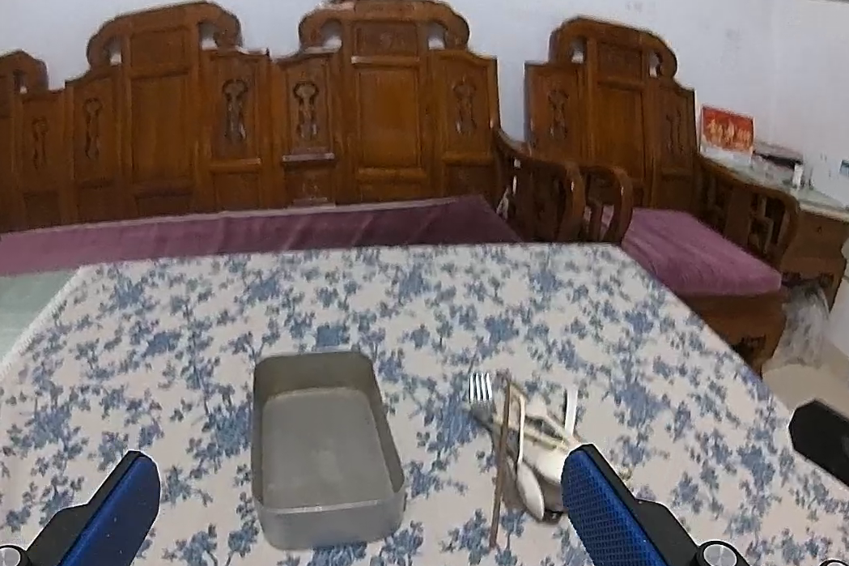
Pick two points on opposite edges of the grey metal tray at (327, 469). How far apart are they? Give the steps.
Actual size ≈ 13.6 cm
Edge pixels: (253, 456), (393, 442)
Size in the image = √((393 - 253)² + (456 - 442)²) = 141 px
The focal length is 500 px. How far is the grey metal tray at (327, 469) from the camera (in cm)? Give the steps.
Distance = focal length · actual size / size in the image = 500 · 13.6 / 141 = 48.2 cm
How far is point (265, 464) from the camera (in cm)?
45.6
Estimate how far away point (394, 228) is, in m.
1.294
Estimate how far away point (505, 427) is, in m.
0.479
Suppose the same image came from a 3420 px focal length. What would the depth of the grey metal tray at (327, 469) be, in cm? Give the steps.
Distance = focal length · actual size / size in the image = 3420 · 13.6 / 141 = 329.9 cm
